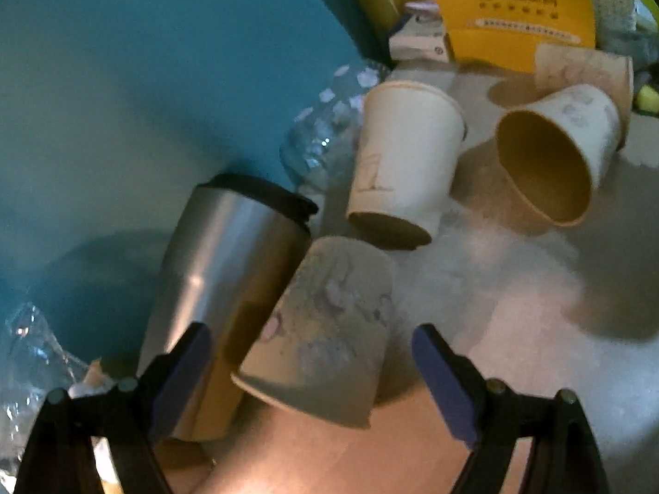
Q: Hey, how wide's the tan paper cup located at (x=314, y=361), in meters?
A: Something like 0.053 m.
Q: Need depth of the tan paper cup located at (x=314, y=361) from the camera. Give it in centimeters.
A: It's about 10.6 cm away.
